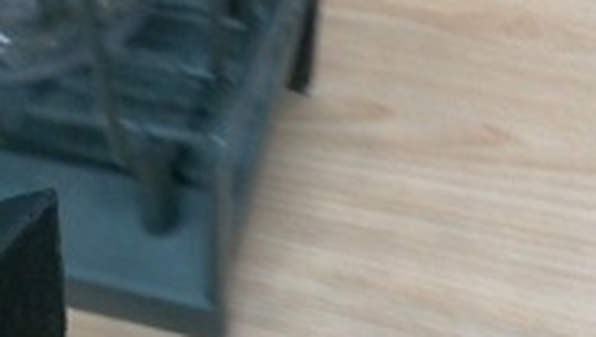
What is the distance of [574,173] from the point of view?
20.2 centimetres

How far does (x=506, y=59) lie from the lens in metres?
0.238

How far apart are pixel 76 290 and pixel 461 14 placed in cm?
16.9

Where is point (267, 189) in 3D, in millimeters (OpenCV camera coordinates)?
(-9, 6, 194)

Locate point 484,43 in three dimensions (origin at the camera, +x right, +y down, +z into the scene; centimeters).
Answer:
(6.3, -4.2, 24.5)

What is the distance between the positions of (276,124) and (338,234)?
0.149 ft

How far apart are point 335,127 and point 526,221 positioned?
0.061 meters

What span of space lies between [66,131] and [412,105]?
105 mm

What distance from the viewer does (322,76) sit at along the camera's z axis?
23.0 centimetres

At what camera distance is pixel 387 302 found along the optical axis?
0.169 metres

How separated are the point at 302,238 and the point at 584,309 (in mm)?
70

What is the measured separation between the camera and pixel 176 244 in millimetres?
158

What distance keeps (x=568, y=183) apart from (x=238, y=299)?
9.9cm

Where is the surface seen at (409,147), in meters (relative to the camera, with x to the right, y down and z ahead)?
(0.032, -0.006, 0.207)

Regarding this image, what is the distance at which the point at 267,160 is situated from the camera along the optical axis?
201 millimetres

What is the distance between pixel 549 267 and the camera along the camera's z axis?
178 millimetres

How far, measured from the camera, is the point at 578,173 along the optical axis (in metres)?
0.202

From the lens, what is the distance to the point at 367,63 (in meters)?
0.235
